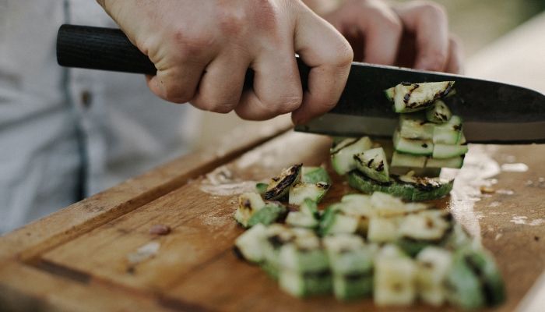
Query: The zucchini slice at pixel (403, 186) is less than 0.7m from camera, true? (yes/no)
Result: yes
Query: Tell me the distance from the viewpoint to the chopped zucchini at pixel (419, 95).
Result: 0.421m
